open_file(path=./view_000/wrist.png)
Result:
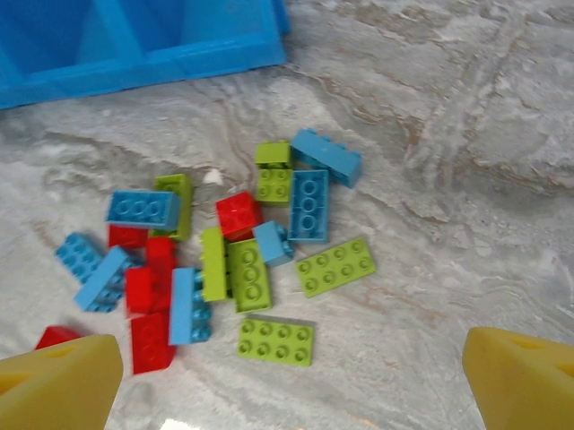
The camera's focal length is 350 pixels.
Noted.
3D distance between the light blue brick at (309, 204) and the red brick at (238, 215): 2.5 in.
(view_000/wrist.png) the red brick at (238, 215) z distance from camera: 11.9 in.
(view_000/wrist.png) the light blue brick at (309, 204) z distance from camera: 12.3 in.
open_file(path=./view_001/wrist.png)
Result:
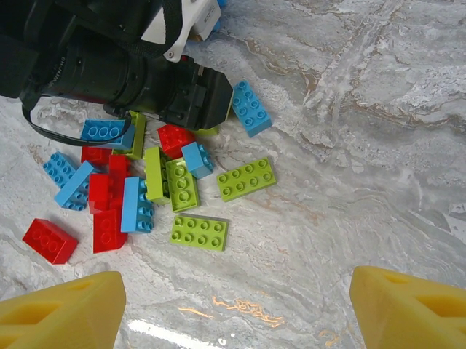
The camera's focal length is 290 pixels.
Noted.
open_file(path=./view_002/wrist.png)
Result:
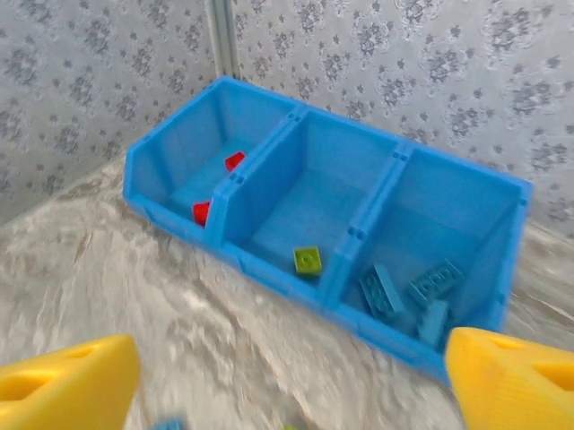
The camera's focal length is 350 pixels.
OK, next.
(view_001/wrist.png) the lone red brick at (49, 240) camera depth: 13.9 in.
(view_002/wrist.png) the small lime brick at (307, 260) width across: 1.4 in.
